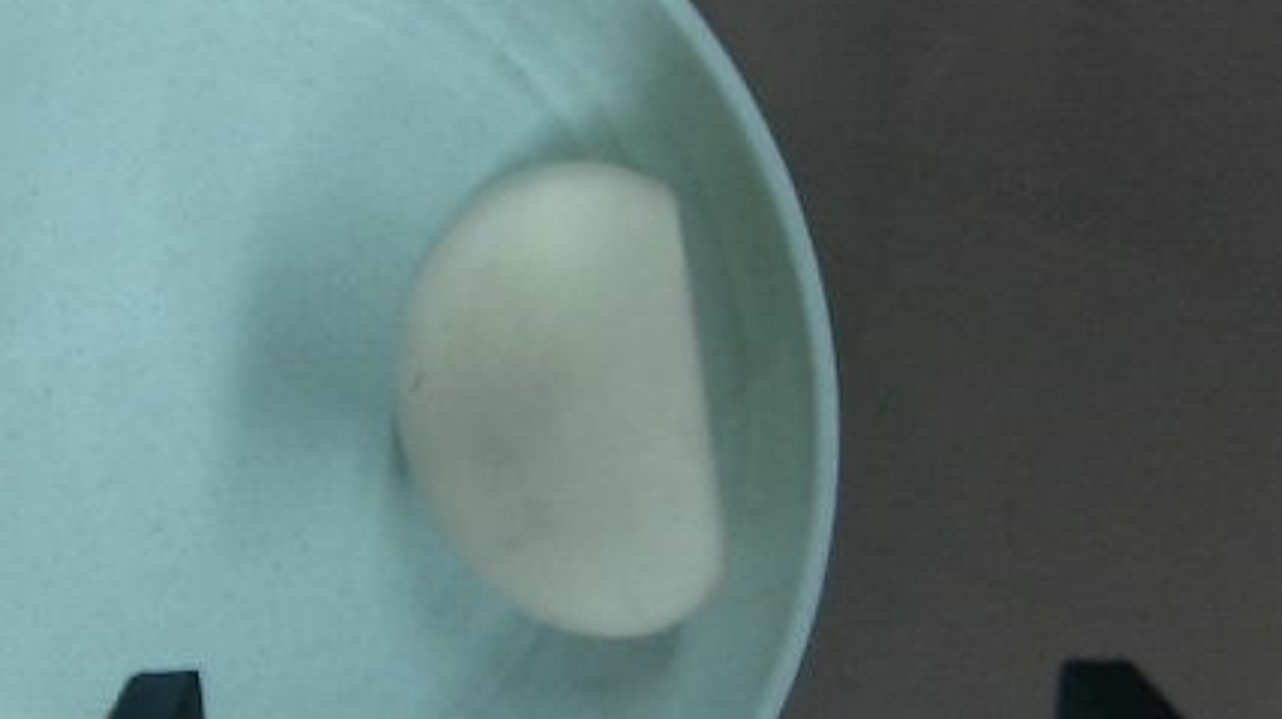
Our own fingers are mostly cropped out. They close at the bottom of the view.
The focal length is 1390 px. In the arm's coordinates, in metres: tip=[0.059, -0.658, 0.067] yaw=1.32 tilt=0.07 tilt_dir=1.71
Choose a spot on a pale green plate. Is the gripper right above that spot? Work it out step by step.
Pale green plate: pixel (176, 13)
Going straight down, the gripper lands at: (598, 626)
Error right in the picture ≈ -0.058 m
Error up in the picture ≈ 0.082 m
Picture right, in the arm's axes = (cos(yaw), sin(yaw)) = (cos(1.32), sin(1.32)) = (0.248, 0.969)
Picture up, in the arm's axes = (-sin(yaw), cos(yaw)) = (-0.969, 0.248)
Move = error right × picture right + error up × picture up = -0.058 × (0.248, 0.969) + 0.082 × (-0.969, 0.248) = (-0.094, -0.036) m
New position = tip + move = (0.059, -0.658) + (-0.094, -0.036) = (-0.035, -0.694) m
Distance to move = √((-0.094)² + (-0.036)²) = 0.101 m
Lined up (within 0.02 m)? 0.101 ≥ 0.02, so no
